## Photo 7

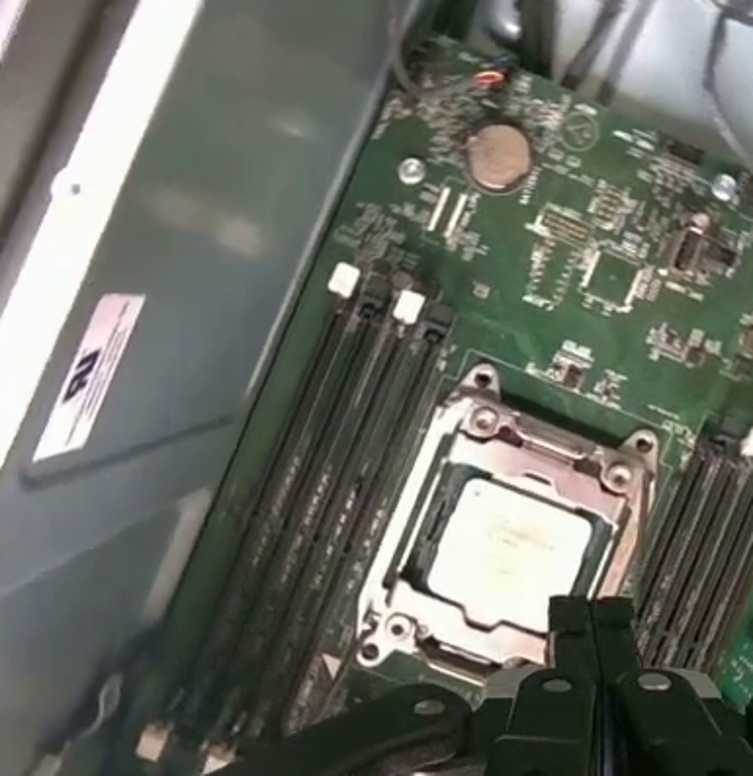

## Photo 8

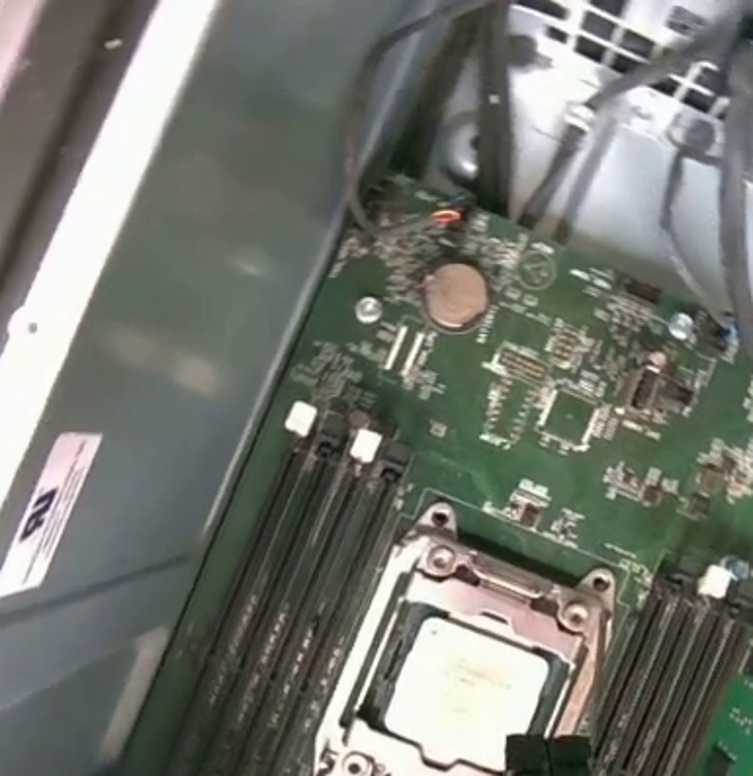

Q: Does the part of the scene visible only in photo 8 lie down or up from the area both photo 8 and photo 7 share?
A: Up
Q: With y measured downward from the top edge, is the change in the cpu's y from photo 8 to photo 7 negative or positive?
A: Negative
